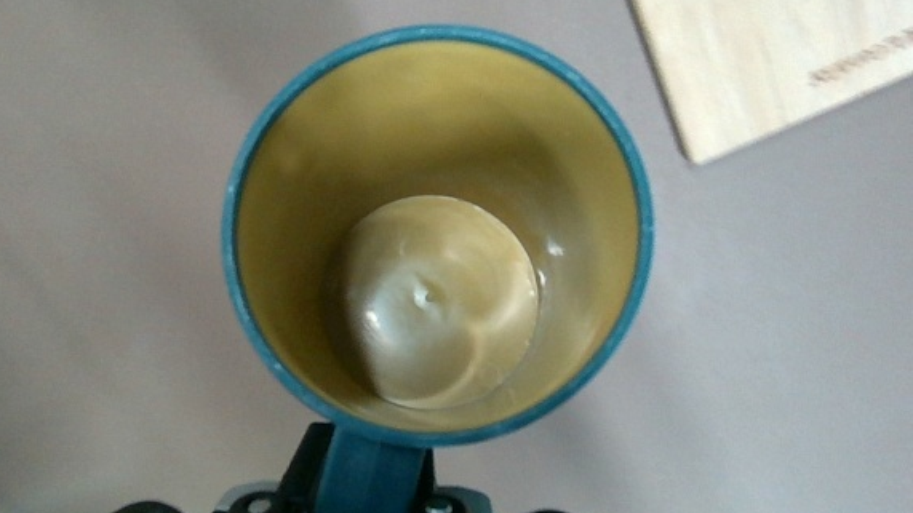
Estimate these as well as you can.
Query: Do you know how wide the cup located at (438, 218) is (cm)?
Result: Approx. 8.3 cm
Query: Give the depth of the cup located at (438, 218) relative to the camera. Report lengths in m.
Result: Approx. 0.198 m
